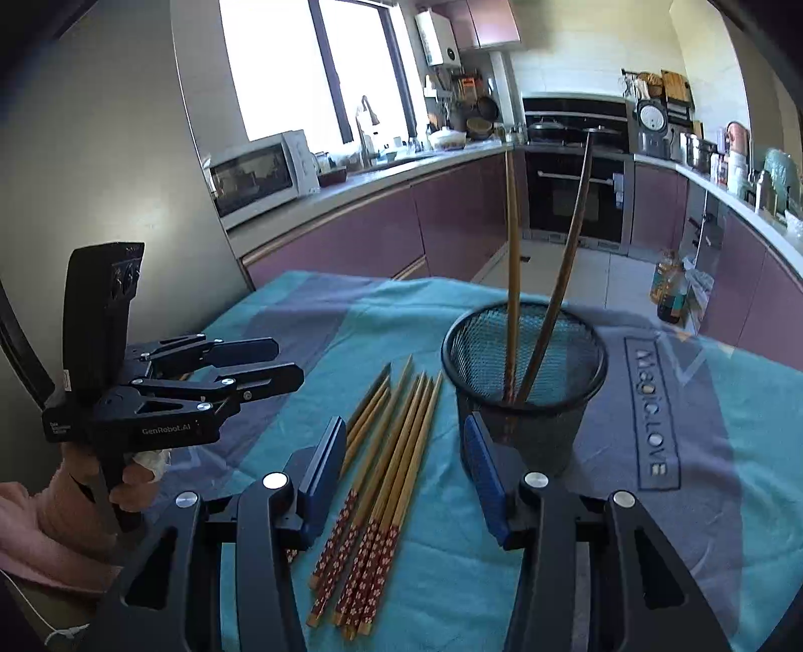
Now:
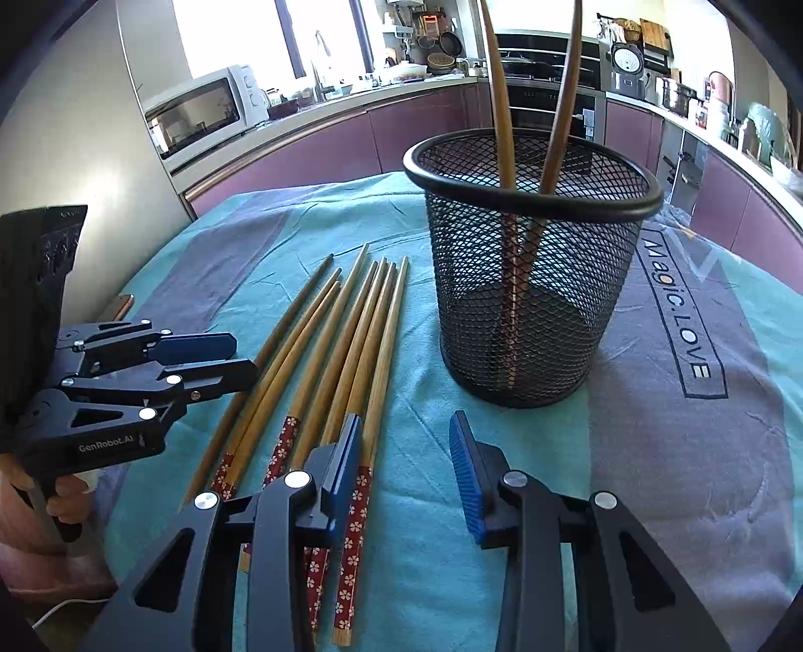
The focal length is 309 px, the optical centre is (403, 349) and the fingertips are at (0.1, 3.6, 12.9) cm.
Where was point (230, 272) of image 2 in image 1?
[296, 360]
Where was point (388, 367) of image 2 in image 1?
[420, 459]
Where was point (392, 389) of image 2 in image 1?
[423, 477]
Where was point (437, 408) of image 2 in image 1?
[454, 492]
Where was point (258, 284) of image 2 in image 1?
[321, 378]
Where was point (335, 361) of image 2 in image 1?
[385, 453]
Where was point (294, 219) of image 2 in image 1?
[350, 320]
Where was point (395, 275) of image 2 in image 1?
[431, 387]
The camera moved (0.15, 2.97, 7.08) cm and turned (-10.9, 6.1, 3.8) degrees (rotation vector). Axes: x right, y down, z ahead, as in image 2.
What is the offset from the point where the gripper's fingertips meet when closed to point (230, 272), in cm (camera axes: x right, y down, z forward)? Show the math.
Match in image 1: (296, 360)
Lens distortion: too large to triangulate
Estimated depth ≈ 24.0 cm
Right of the camera ≈ -15.5 cm
Down from the camera ≈ -6.9 cm
Offset = (right, down, depth) − fingertips = (-15.5, -6.9, 24.0) − (0.1, 3.6, 12.9) = (-15.6, -10.5, 11.1) cm
Is that point where the fingertips would close? no
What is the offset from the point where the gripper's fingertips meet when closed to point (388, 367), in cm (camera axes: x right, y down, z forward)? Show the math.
Match in image 1: (420, 459)
Lens distortion: too large to triangulate
Estimated depth ≈ 15.0 cm
Right of the camera = (x − centre x) × depth / focal length = (388 − 403) × 15.0 / 309 = -0.7 cm
Down from the camera = (y − centre y) × depth / focal length = (367 − 349) × 15.0 / 309 = 0.9 cm
Offset = (right, down, depth) − fingertips = (-0.7, 0.9, 15.0) − (0.1, 3.6, 12.9) = (-0.8, -2.7, 2.1) cm
Is that point where the fingertips would close? no
